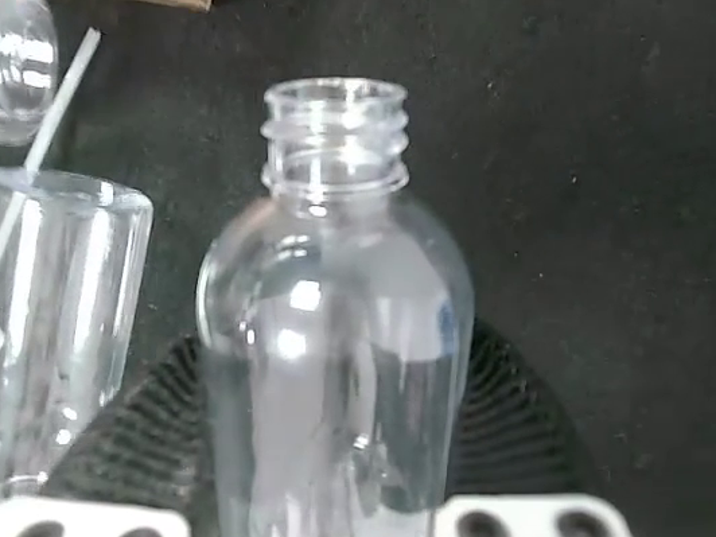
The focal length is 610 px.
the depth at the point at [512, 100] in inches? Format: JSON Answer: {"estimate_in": 6.9}
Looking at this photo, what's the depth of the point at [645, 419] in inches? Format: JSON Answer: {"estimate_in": 8.0}
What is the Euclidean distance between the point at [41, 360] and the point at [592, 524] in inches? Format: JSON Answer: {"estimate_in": 5.8}
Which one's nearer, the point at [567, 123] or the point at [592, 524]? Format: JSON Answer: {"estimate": "point at [592, 524]"}
